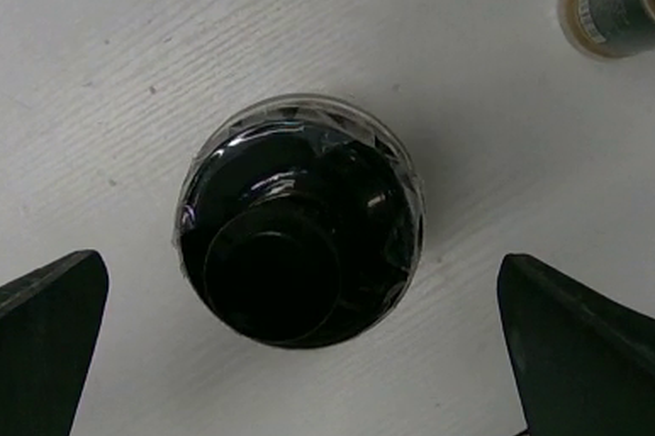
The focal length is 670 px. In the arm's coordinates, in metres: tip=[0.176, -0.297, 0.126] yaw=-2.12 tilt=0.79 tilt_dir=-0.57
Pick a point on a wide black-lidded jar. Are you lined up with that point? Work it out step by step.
Wide black-lidded jar: at (299, 243)
Where the gripper would land, going straight down: (301, 265)
Gap right in the picture ≈ 0.000 m
Gap up in the picture ≈ 0.011 m
Picture right, in the arm's axes = (cos(yaw), sin(yaw)) = (cos(-2.12), sin(-2.12)) = (-0.522, -0.853)
Picture up, in the arm's axes = (-sin(yaw), cos(yaw)) = (0.853, -0.522)
Move = gap right × picture right + gap up × picture up = 0.000 × (-0.522, -0.853) + 0.011 × (0.853, -0.522) = (0.009, -0.006) m
Goal = tip + move = (0.176, -0.297) + (0.009, -0.006) = (0.185, -0.303) m
Distance to move = √(0.009² + (-0.006)²) = 0.011 m
Lined up (within 0.02 m)? 0.011 < 0.02, so yes
